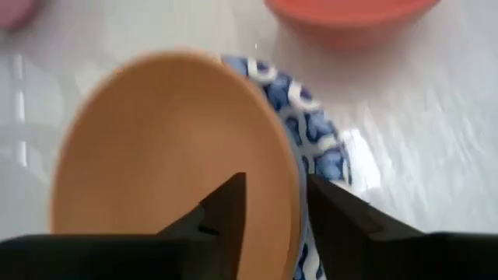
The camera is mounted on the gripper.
In the pointing direction, the distance still to close between the jaws and the orange bowl at <167, 155> is 7 centimetres.
I need to move sideways to line up with the orange bowl at <167, 155>, and the move is 7 centimetres to the left.
